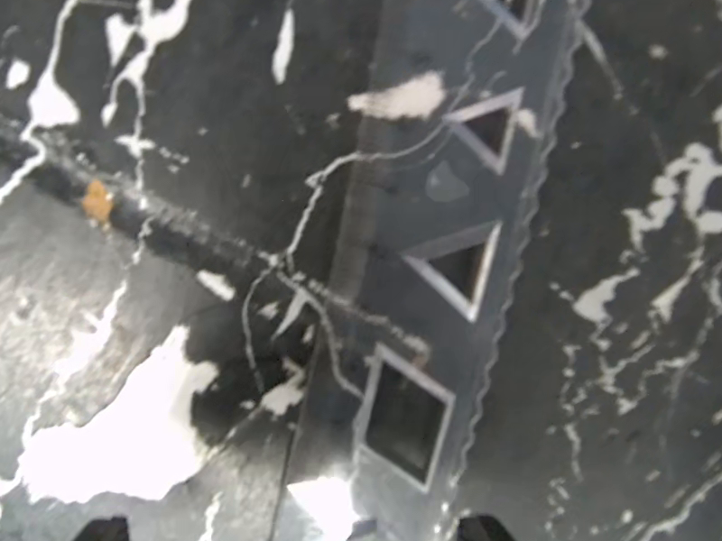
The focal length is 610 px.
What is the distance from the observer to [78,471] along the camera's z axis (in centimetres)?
11.3

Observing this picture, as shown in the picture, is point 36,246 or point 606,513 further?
point 606,513

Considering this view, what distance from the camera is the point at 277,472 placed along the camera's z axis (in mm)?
117

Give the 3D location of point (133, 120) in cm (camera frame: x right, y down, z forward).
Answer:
(-3.9, -2.4, 9.6)

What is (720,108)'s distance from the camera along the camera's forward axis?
0.348 feet

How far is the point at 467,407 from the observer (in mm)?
117

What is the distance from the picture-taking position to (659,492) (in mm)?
125

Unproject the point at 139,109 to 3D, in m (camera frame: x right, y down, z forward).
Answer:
(-0.037, -0.025, 0.096)

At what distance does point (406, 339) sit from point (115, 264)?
0.174 feet

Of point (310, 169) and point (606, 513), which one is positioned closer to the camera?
point (310, 169)

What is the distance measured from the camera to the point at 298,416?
11.4 cm

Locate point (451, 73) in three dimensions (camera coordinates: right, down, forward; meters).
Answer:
(0.015, -0.031, 0.100)

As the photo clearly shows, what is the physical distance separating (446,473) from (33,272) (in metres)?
0.083

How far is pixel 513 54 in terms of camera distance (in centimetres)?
10.0

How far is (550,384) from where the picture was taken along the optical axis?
4.60 inches

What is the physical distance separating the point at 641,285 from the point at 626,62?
0.119ft

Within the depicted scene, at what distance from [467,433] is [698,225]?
2.08 inches

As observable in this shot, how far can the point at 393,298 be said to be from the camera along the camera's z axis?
0.109 metres

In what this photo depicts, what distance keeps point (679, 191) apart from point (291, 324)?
0.070 meters

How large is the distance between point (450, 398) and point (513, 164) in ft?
0.134
